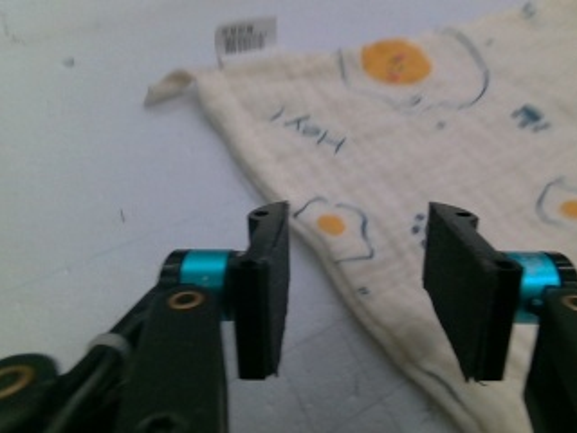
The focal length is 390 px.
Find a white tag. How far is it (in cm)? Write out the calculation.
Position in the image: (246, 38)
Opposite edges: (215, 46), (276, 31)
Apparent size = √((276 - 215)² + (46 - 31)²) = 63 px
Actual size ≈ 3.5 cm
Depth = focal length × actual size / apparent size = 390 × 3.5 / 63 = 21.7 cm
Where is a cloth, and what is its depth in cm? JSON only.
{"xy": [518, 116], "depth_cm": 18.3}
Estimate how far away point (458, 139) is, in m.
0.171
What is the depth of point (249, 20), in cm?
21.9
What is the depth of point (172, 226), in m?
0.137
